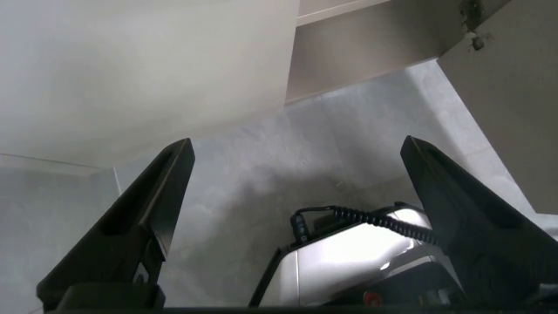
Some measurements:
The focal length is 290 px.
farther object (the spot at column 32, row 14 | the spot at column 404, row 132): The spot at column 404, row 132.
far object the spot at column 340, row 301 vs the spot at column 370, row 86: The spot at column 370, row 86.
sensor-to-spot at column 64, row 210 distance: 49.7 cm.
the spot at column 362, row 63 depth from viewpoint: 61.7 cm.
